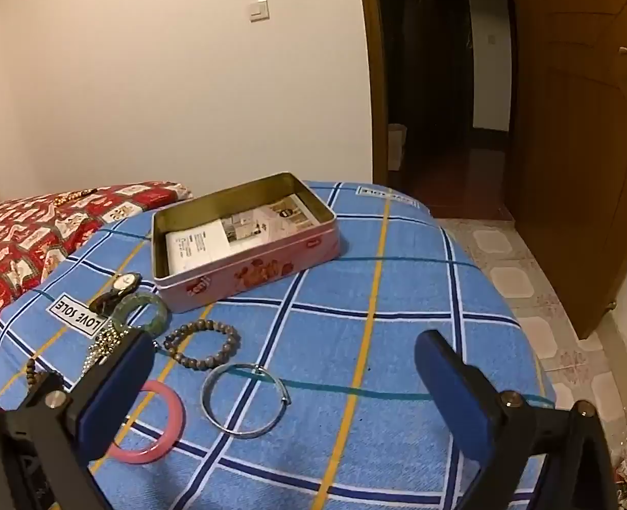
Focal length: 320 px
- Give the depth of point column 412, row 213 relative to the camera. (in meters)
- Approximately 0.409 m
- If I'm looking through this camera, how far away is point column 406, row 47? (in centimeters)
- Approximately 226.3 cm
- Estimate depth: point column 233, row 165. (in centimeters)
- Approximately 150.6 cm
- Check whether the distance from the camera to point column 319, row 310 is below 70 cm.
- Yes
